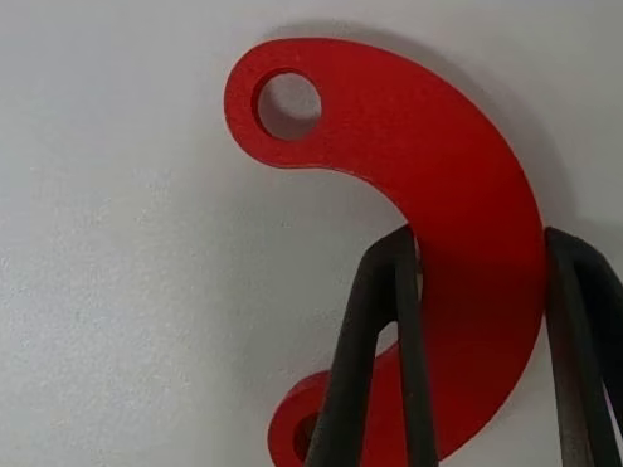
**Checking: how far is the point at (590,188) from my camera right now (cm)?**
11.9 centimeters

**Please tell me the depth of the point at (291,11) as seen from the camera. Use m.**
0.124 meters

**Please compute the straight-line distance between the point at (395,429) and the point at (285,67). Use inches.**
2.2 inches

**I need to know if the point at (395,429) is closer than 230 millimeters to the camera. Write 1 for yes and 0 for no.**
1

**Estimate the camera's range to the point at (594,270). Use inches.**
4.1 inches

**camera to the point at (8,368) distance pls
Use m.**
0.140 meters

